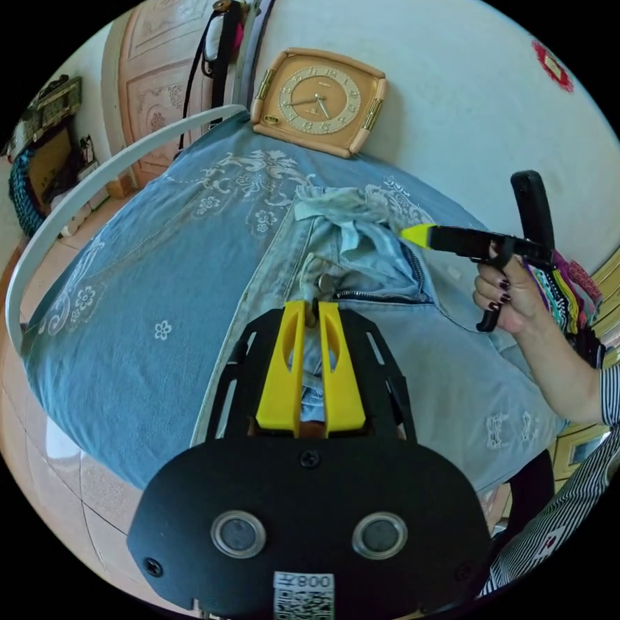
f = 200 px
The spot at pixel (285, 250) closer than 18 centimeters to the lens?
no
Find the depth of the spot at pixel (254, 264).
25.2 centimeters
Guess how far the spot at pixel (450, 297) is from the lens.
33.2 centimeters
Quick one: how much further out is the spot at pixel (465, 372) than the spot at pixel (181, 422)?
10.5 centimeters
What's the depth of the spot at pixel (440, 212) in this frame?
51.3 centimeters
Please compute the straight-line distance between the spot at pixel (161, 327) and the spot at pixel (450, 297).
47.0 centimeters
